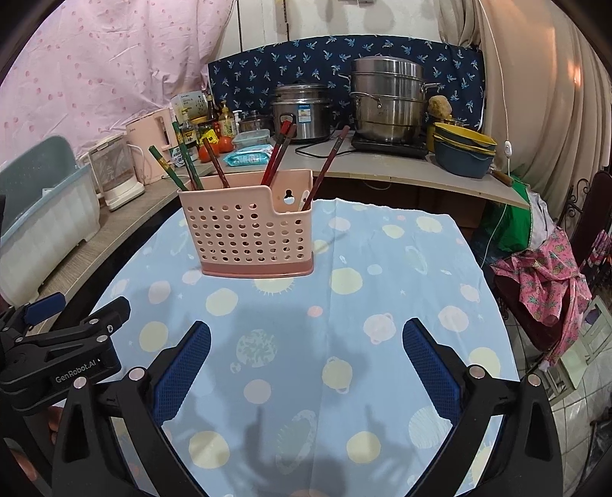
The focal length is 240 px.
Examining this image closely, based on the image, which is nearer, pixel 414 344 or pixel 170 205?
pixel 414 344

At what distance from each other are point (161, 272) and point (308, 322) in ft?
0.914

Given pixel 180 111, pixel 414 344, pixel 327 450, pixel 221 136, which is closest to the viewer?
pixel 414 344

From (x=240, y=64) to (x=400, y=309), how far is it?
4.459ft

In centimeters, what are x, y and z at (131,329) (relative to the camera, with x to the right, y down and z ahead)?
(-26.7, 12.0, 27.5)

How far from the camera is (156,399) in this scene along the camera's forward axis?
5.4 centimetres

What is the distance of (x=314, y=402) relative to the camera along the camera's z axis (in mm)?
208

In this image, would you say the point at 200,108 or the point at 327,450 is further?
the point at 200,108

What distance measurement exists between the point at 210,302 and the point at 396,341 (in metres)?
0.257

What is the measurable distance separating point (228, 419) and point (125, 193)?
70.6cm

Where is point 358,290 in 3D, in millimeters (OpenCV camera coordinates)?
(75, 59, 328)

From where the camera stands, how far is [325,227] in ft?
1.503

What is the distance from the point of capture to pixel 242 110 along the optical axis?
1163 mm

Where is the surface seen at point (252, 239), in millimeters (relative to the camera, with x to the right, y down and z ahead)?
(-74, -12, 322)

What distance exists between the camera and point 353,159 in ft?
2.386

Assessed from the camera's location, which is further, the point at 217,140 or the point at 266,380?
the point at 217,140

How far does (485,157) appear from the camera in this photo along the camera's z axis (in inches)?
21.61

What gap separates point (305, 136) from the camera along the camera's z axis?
894 mm

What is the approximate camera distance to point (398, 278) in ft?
1.119

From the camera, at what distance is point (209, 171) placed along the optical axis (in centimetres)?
71.6

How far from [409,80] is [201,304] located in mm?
858

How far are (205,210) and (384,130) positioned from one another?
695 mm

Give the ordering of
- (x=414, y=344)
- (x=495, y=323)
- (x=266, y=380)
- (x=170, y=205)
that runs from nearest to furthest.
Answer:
(x=414, y=344), (x=266, y=380), (x=495, y=323), (x=170, y=205)
